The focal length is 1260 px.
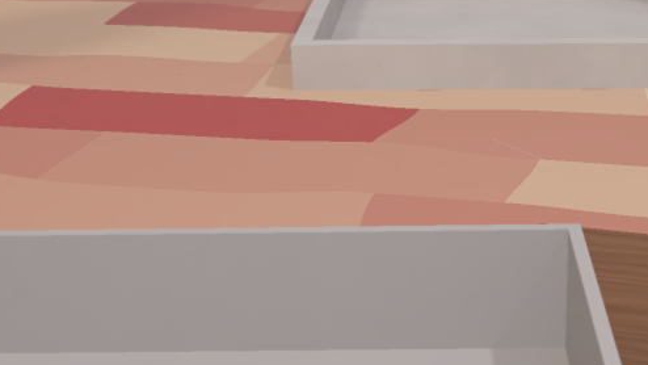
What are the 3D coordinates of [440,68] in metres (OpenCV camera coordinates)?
(0.048, -0.047, 0.518)

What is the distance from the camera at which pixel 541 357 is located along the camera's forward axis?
0.30 metres

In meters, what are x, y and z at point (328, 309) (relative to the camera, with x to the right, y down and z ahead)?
(0.001, 0.031, 0.310)

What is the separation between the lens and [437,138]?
0.47 metres

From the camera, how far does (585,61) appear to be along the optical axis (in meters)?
0.51

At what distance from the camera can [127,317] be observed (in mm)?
315

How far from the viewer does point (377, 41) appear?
1.711ft

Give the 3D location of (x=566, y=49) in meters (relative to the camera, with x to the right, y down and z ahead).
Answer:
(0.099, -0.054, 0.509)

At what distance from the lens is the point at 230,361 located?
1.021ft

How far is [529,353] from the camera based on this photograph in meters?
0.31

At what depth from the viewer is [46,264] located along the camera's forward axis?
0.31 m

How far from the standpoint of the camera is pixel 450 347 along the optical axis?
12.26 inches
